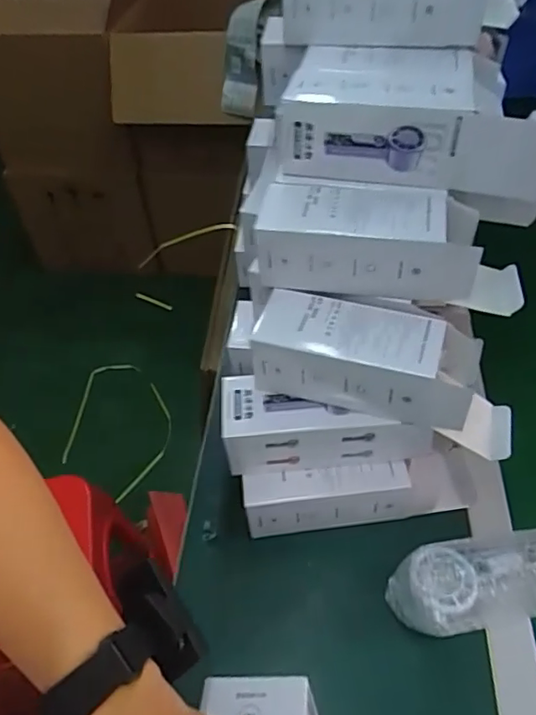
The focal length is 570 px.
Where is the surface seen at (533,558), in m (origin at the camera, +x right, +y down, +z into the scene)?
(0.228, 0.173, 0.493)

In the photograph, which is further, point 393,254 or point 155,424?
point 155,424

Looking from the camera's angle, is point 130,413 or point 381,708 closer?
point 381,708

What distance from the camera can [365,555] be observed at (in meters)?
0.593

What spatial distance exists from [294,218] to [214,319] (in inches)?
13.74

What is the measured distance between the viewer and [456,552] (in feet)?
1.662

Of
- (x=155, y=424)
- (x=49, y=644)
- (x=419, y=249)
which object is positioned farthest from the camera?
(x=155, y=424)

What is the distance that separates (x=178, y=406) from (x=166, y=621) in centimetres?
133.8

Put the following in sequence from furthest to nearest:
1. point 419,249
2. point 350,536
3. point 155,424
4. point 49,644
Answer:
point 155,424, point 350,536, point 419,249, point 49,644

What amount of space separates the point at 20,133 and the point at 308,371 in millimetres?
1710

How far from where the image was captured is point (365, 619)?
580 mm

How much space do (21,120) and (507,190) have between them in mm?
1696

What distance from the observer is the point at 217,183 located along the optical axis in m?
1.799

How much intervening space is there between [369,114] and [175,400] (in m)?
1.304

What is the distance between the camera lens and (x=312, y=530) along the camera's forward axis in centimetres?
60.2

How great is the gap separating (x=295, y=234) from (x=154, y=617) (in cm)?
31.2

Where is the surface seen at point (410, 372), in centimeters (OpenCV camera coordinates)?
(11.6, 1.2, 46.1)

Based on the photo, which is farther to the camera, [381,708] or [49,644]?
[381,708]

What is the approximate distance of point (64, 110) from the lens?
1675mm

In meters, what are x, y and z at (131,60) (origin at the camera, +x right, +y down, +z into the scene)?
(-0.369, -0.800, 1.509)

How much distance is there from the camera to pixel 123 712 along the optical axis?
31.5 cm

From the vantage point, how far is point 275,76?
64.0 centimetres

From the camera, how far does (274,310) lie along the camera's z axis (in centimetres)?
53.1
